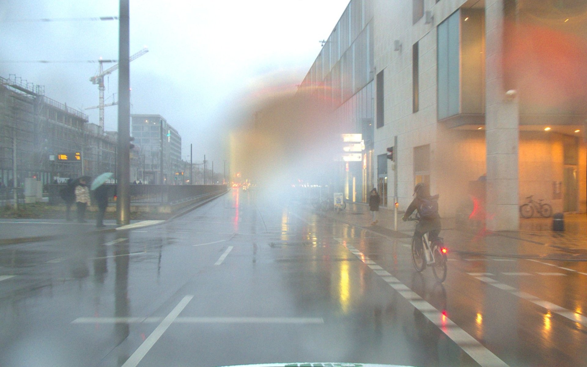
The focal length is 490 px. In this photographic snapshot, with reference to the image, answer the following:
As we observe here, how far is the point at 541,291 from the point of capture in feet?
80.6

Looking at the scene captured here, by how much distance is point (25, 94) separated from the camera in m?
12.7

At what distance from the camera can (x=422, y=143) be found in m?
26.4

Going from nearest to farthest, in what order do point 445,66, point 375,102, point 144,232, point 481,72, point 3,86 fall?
point 3,86 → point 144,232 → point 481,72 → point 445,66 → point 375,102

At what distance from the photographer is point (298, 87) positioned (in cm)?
2981

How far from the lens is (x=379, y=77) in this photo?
3519cm

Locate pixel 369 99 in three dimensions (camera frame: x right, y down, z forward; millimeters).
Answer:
(4306, -4658, 29762)

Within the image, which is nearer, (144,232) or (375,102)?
(144,232)

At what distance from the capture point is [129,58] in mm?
18563

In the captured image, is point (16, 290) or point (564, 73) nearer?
point (16, 290)

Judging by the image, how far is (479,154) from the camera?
24.6 m

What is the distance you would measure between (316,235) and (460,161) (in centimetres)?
1315

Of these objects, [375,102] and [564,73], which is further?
[375,102]

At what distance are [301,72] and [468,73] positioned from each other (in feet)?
35.1

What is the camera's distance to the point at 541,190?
25.0 metres

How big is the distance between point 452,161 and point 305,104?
9701 mm

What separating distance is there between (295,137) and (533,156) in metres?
13.2

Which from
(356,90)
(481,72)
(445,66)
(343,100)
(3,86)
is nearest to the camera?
(3,86)

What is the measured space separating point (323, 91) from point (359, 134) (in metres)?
3.29

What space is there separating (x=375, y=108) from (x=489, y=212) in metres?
17.5

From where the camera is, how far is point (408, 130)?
28583mm

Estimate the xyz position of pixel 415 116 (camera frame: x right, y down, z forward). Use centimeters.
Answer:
(652, -339, 2745)

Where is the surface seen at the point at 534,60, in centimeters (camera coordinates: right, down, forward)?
(908, -439, 1896)
